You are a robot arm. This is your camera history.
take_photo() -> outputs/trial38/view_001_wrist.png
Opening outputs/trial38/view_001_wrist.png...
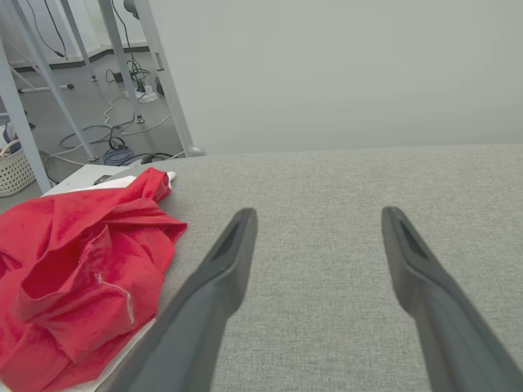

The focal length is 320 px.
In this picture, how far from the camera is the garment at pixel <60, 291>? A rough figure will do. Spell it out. Nineteen centimetres.
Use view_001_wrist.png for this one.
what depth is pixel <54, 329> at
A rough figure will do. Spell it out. Twenty centimetres.
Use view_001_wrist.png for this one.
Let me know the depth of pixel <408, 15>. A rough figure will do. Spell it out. Fifty-one centimetres.
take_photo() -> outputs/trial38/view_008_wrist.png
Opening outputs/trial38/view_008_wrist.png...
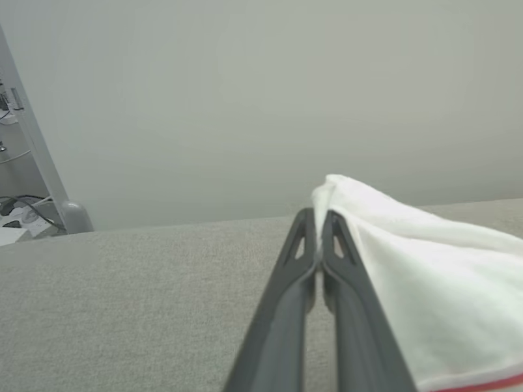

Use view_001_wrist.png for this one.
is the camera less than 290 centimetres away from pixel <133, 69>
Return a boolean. True
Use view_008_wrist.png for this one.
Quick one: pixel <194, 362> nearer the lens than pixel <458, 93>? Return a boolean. True
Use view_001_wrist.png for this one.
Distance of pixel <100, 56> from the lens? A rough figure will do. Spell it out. Two hundred seventy-one centimetres.
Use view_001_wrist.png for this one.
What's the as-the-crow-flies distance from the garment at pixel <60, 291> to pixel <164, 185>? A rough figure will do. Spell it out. Seventeen centimetres.
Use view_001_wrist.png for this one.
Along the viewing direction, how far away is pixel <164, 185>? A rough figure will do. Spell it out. Thirty-five centimetres.
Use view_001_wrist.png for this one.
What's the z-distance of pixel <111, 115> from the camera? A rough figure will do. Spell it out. One hundred seventy-seven centimetres.
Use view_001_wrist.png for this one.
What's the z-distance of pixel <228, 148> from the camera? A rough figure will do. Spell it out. Seventy-six centimetres.
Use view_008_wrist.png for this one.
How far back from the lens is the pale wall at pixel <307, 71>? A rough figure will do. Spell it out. Fifty centimetres.
